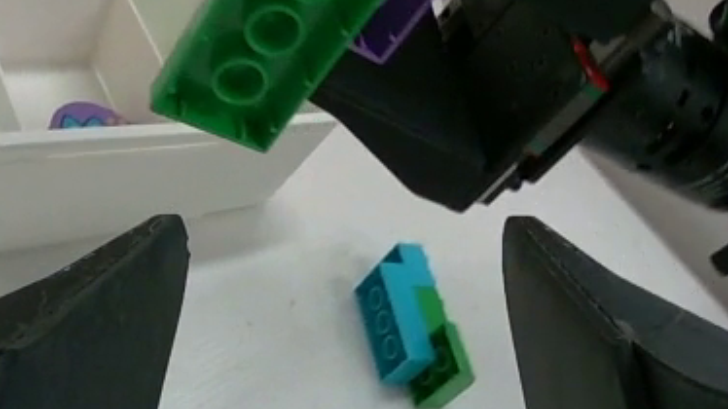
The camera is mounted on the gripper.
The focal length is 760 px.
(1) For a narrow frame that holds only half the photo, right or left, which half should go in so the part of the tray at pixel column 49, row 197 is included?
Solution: Left
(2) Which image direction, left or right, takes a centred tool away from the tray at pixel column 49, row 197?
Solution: Right
